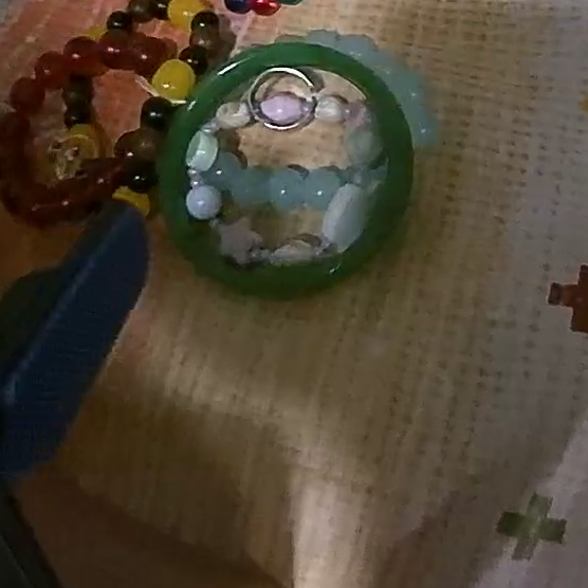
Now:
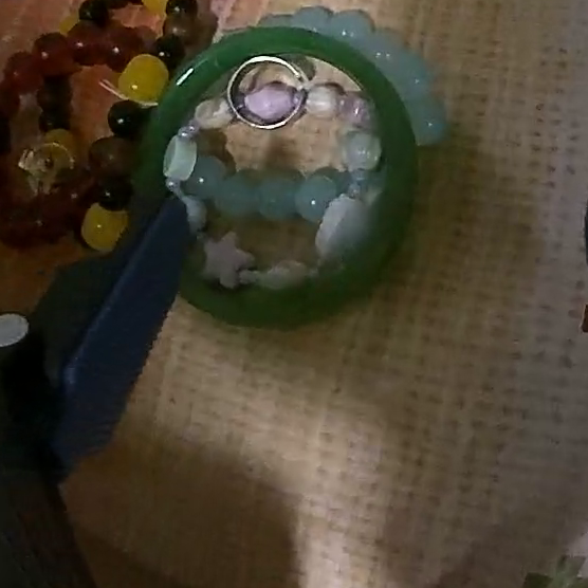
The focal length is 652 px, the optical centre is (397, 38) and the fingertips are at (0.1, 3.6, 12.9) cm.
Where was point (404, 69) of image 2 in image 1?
[403, 84]
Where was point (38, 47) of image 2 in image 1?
[69, 49]
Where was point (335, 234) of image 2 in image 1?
[339, 219]
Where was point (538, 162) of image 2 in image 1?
[512, 166]
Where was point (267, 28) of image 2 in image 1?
[284, 44]
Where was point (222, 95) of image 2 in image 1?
[242, 99]
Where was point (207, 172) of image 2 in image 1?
[225, 166]
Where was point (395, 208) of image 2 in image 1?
[392, 199]
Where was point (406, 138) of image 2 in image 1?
[404, 140]
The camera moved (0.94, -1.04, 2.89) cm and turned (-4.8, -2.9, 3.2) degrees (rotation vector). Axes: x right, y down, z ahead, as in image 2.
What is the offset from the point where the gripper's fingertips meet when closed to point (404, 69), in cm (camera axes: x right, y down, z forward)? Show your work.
In image 1: (403, 84)
Lens distortion: small
Corrected for the turn = (403, 84) rotated by (4.8, 2.9, -3.2) degrees = (437, 28)
Parallax in y = 28 - 69 = -41 px
Pixels from centre = 28 - 38 = -10 px
Depth = (focal length * move down - pixels from centre * move ahead) / parallax = (652 * (-1.04) - (-10) * 2.89) / (-41) = (-678.08 - (-28.9)) / (-41) = -649.18 / (-41) = 15.8 cm
Right of the camera = (x - centre x) * depth / focal length = (404 - 397) * 15.8 / 652 = 0.2 cm
Down from the camera = (y - centre y) * depth / focal length = (69 - 38) * 15.8 / 652 = 0.8 cm
Offset = (right, down, depth) - fingertips = (0.2, 0.8, 15.8) - (0.1, 3.6, 12.9) = (0.1, -2.8, 2.9) cm
Between the fingers? no
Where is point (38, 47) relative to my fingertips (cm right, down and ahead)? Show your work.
In image 1: (69, 49)
Lens distortion: too large to triangulate
Depth by eye ≈ 18.5 cm
Right of the camera ≈ -11.4 cm
Down from the camera ≈ 0.3 cm
Offset = (right, down, depth) - fingertips = (-11.4, 0.3, 18.5) - (0.1, 3.6, 12.9) = (-11.5, -3.3, 5.6) cm
Between the fingers? no
